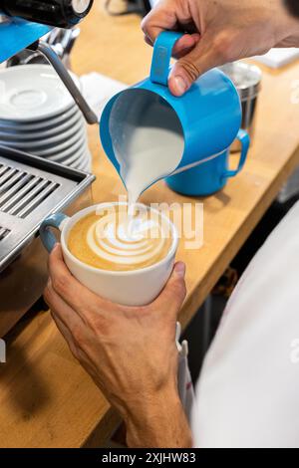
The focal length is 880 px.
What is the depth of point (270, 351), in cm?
70.0
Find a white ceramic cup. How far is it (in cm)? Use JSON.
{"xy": [108, 279], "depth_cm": 69.0}
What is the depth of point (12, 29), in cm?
69.7
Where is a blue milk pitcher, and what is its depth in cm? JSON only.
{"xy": [179, 118], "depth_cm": 75.6}
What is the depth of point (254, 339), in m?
0.717
